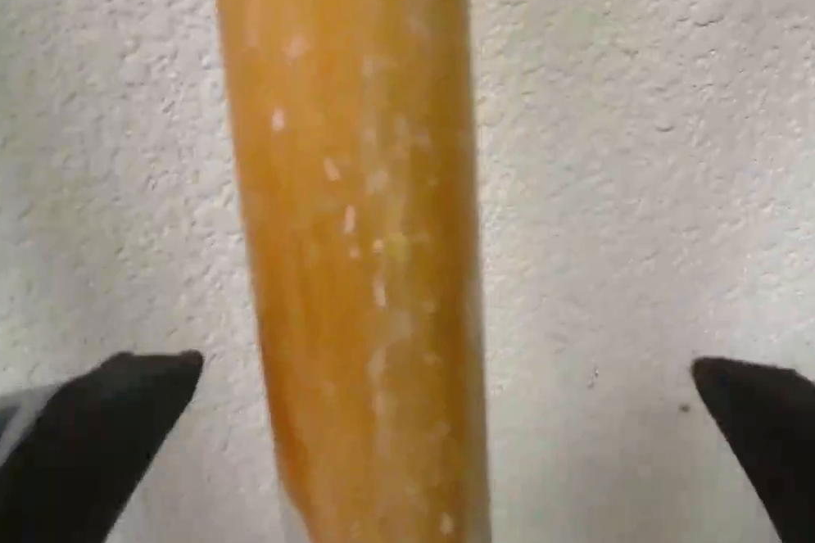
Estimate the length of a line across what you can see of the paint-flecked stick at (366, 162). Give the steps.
Physical span ~ 2.0 cm
Opposite edges: (236, 169), (475, 158)
Span in pixels = sqrt((475 - 236)**2 + (169 - 158)**2) = 239 px
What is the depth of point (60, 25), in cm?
15.3
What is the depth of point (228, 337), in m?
0.198
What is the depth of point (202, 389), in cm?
20.2
